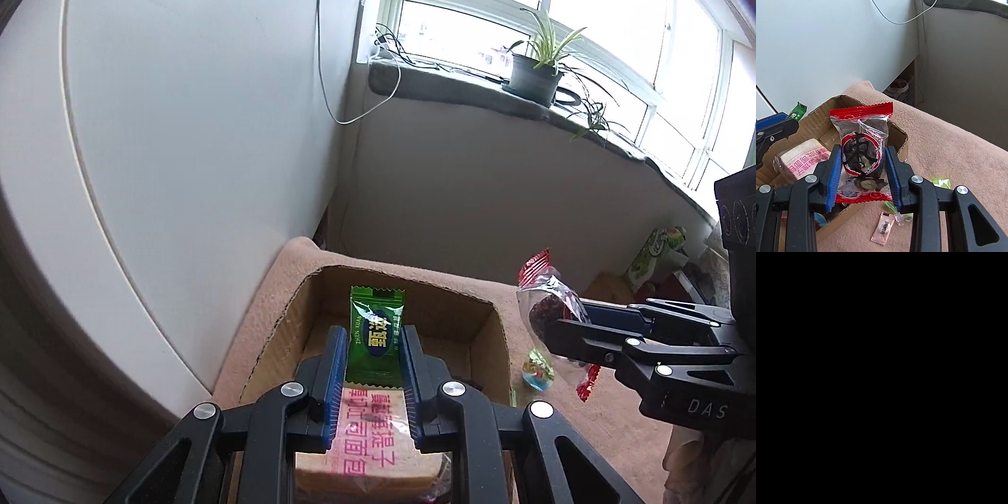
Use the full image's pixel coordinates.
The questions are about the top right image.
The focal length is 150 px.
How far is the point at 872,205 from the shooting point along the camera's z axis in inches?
8.38

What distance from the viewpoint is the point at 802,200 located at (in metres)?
0.06

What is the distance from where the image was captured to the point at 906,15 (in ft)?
1.51

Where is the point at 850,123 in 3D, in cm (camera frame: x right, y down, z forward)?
(-2.5, -0.2, 12.2)

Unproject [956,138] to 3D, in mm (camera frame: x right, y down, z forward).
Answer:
(134, 24, 257)

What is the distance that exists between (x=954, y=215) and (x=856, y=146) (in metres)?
0.08

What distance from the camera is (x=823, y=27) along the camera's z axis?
0.26 m

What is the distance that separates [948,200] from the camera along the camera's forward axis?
0.230 feet

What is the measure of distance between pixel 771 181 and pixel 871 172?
0.857ft

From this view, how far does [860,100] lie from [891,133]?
0.484 ft

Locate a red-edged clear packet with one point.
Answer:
(861,150)

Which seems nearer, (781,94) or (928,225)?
(928,225)

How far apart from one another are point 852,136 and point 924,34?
632 millimetres

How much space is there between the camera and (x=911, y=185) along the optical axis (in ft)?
0.26

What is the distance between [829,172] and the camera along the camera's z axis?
83mm

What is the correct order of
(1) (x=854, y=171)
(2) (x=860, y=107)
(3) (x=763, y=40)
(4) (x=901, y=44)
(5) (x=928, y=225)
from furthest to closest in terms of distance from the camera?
1. (4) (x=901, y=44)
2. (3) (x=763, y=40)
3. (2) (x=860, y=107)
4. (1) (x=854, y=171)
5. (5) (x=928, y=225)

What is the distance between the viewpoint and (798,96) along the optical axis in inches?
11.33

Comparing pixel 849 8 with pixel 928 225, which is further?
pixel 849 8
